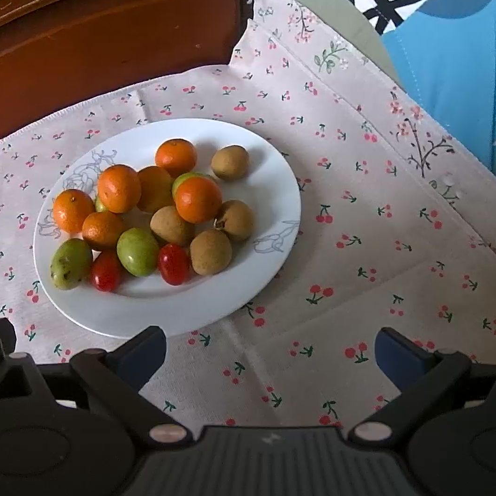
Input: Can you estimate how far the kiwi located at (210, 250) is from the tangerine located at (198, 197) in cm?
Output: 3.3 centimeters.
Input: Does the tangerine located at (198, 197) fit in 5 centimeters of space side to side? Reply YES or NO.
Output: YES.
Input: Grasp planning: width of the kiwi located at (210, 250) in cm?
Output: 2.6 centimeters.
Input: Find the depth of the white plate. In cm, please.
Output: 20.9 centimeters.
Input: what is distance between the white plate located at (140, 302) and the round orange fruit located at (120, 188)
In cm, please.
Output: 7.5 centimeters.
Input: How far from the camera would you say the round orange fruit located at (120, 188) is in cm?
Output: 21.2 centimeters.
